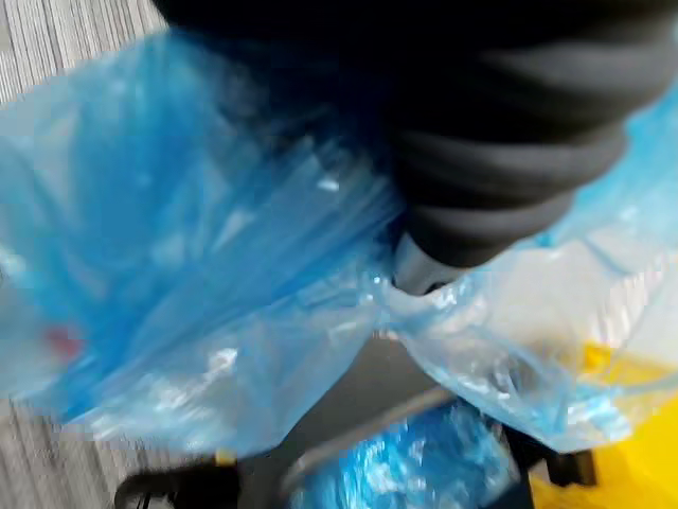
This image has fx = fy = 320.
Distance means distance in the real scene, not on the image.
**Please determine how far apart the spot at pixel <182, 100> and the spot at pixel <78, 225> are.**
About 0.053m, straight-line.

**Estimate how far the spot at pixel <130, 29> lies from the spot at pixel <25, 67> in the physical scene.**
Roughly 0.156m in a straight line.

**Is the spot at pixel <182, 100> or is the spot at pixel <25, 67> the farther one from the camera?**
That's the spot at pixel <25, 67>.

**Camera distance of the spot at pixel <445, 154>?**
I'd estimate 0.046m.

